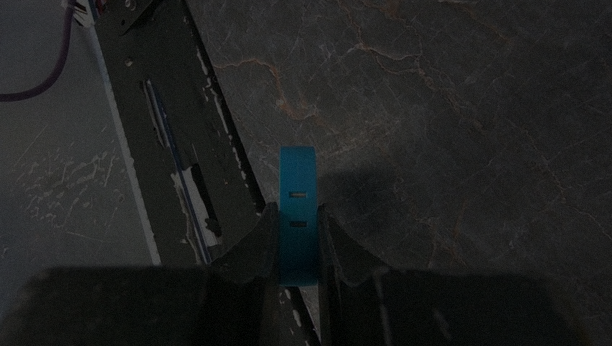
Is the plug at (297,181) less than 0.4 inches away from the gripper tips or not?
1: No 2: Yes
1
